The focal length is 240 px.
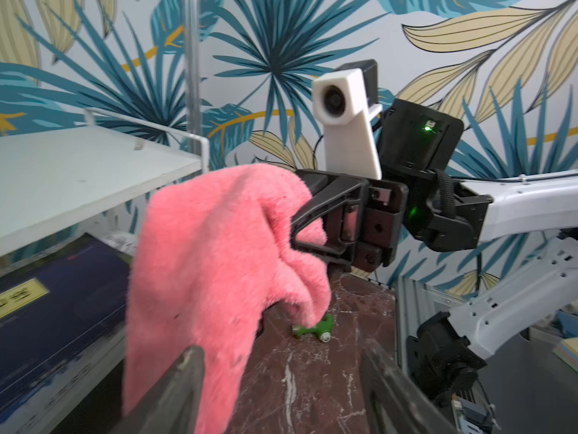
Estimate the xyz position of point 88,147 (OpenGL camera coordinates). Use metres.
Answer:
(-0.240, 0.077, -0.281)

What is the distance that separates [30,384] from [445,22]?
79.3 cm

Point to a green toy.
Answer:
(314, 330)

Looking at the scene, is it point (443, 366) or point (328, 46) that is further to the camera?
point (328, 46)

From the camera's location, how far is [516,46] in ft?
1.579

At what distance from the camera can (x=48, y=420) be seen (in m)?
0.202

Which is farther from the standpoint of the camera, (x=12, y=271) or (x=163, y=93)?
(x=163, y=93)

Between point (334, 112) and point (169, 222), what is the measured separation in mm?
138

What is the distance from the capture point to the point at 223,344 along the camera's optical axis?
0.104 metres

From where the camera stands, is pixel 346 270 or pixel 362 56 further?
pixel 362 56

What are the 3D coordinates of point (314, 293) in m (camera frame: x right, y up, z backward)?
(0.017, -0.049, -0.169)

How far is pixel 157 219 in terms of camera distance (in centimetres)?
13.3

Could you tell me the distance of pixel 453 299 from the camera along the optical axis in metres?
0.709

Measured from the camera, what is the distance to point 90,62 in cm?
48.3

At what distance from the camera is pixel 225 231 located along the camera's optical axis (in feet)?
0.395

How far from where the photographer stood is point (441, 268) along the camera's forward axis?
0.710 meters

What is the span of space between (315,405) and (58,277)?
1.387 ft

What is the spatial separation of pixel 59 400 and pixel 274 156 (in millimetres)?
645
